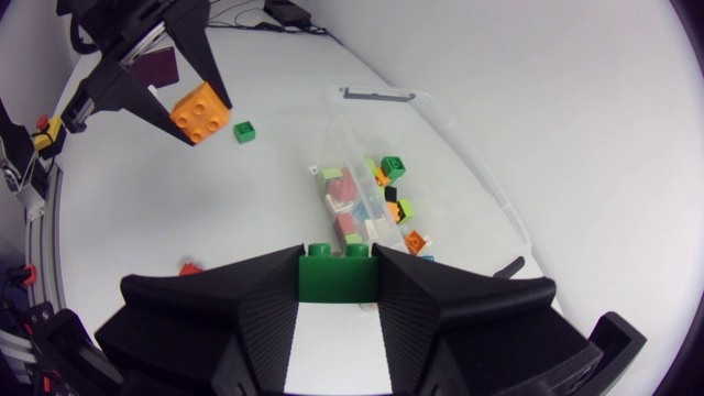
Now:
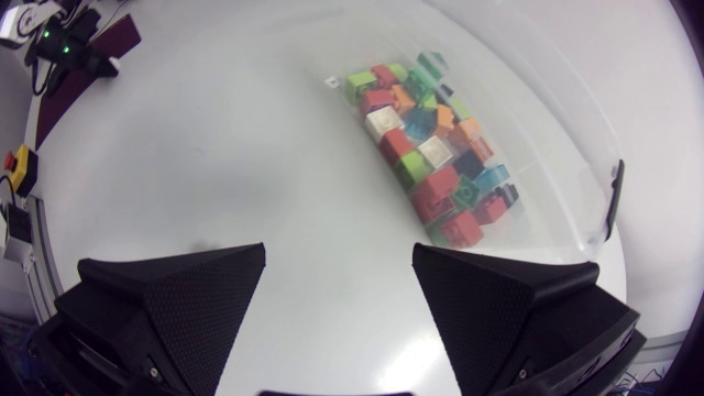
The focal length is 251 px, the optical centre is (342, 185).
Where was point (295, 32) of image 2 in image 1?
[297, 120]
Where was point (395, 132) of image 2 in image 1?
[345, 216]
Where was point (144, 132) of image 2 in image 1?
[166, 163]
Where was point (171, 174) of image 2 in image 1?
[180, 202]
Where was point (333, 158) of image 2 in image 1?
[298, 226]
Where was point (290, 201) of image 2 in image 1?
[260, 248]
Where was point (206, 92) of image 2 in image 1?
[219, 150]
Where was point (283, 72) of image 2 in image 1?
[279, 152]
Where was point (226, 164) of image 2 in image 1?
[221, 209]
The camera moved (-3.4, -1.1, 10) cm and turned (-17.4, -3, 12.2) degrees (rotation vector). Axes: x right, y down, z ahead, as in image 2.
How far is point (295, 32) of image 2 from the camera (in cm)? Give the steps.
Match in image 1: (297, 120)
Lens distortion: too large to triangulate
Depth ≈ 34.4 cm
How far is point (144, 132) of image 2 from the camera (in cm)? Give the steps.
Match in image 1: (166, 163)
Lens distortion: too large to triangulate
Depth ≈ 25.2 cm
